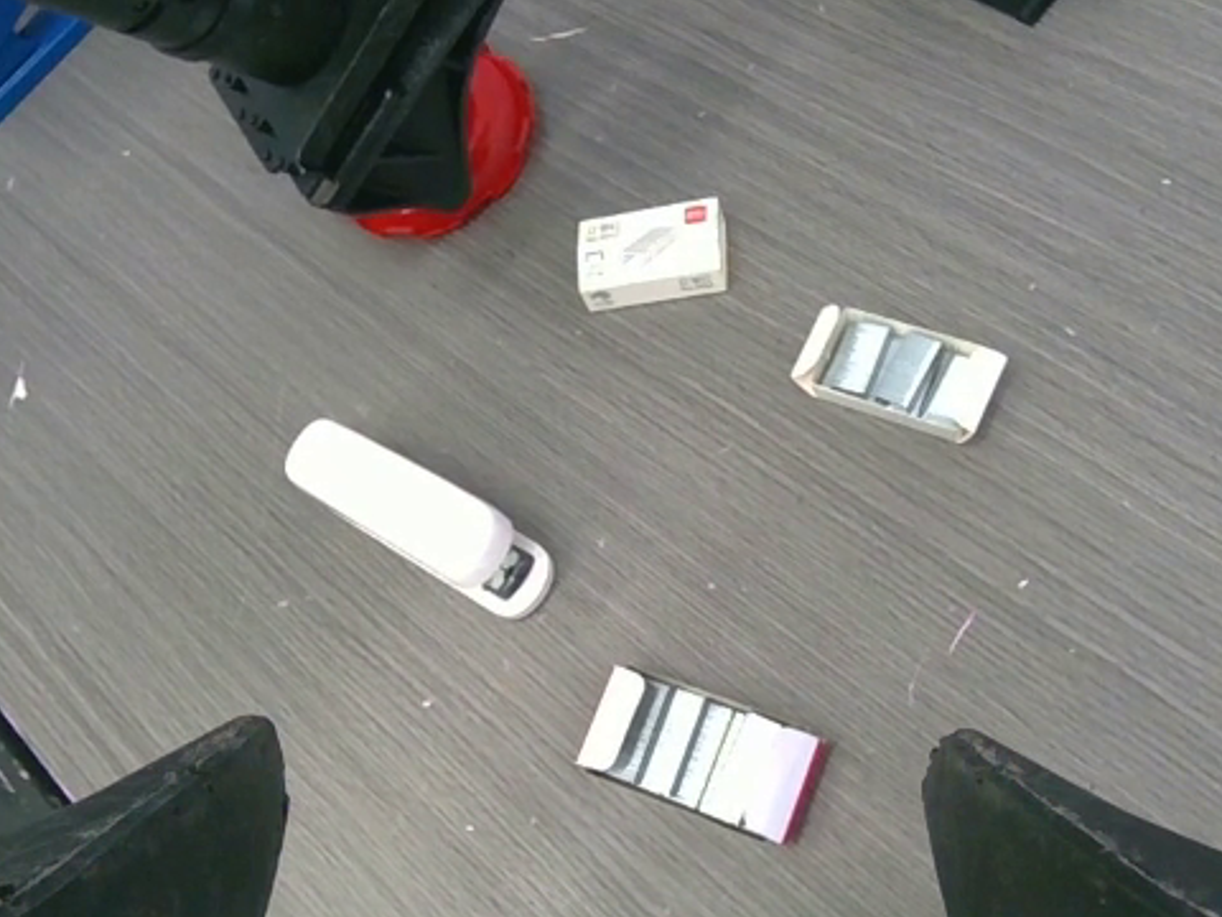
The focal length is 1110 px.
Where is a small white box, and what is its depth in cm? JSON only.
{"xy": [647, 250], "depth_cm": 40.8}
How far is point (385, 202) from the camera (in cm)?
40.2
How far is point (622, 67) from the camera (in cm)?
45.6
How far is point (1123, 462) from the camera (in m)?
0.36
